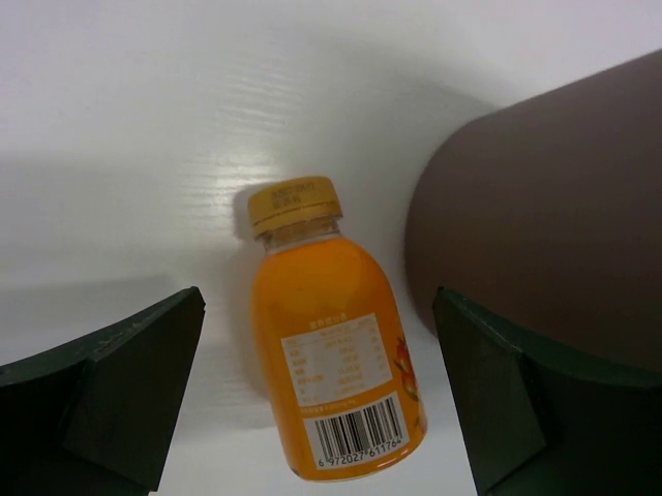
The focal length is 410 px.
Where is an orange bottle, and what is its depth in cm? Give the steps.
Position in the image: (332, 346)
Opposite edges: (288, 181), (365, 475)
Size in the image = √((365 − 288)² + (475 − 181)²) = 304 px
Physical size ≈ 11.4 cm
Depth = focal length × physical size ÷ size in the image = 410 × 11.4 ÷ 304 = 15.4 cm
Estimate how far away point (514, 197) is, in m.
0.152
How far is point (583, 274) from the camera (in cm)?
12.3
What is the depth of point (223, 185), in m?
0.186
